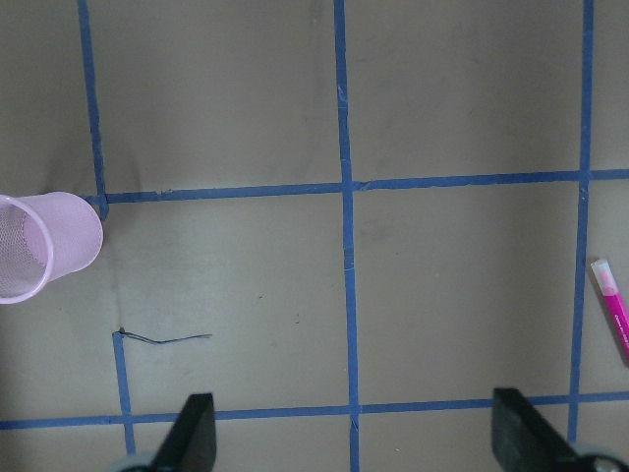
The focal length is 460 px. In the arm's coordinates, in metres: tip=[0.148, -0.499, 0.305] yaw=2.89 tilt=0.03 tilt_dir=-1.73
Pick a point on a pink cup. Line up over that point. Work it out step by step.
Pink cup: at (51, 231)
Going straight down, the gripper lands at: (329, 266)
Offset right in the picture ≈ -0.227 m
Offset up in the picture ≈ 0.048 m
Picture right, in the arm's axes = (cos(yaw), sin(yaw)) = (cos(2.89), sin(2.89)) = (-0.969, 0.249)
Picture up, in the arm's axes = (-sin(yaw), cos(yaw)) = (-0.249, -0.969)
Move = offset right * picture right + offset up * picture up = -0.227 * (-0.969, 0.249) + 0.048 * (-0.249, -0.969) = (0.208, -0.103) m
Goal = tip + move = (0.148, -0.499) + (0.208, -0.103) = (0.356, -0.602) m
Length of the move = sqrt(0.208^2 + (-0.103)^2) = 0.232 m
Lined up to begin with (within 0.02 m)? 0.232 >= 0.02, so no
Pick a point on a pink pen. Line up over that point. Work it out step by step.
Pink pen: at (614, 302)
Going straight down, the gripper lands at: (329, 266)
Offset right in the picture ≈ 0.290 m
Offset up in the picture ≈ -0.043 m
Picture right, in the arm's axes = (cos(yaw), sin(yaw)) = (cos(2.89), sin(2.89)) = (-0.969, 0.249)
Picture up, in the arm's axes = (-sin(yaw), cos(yaw)) = (-0.249, -0.969)
Move = offset right * picture right + offset up * picture up = 0.290 * (-0.969, 0.249) + (-0.043) * (-0.249, -0.969) = (-0.270, 0.114) m
Goal = tip + move = (0.148, -0.499) + (-0.270, 0.114) = (-0.122, -0.385) m
Length of the move = sqrt((-0.270)^2 + 0.114^2) = 0.293 m
Lined up to begin with (within 0.02 m)? 0.293 >= 0.02, so no
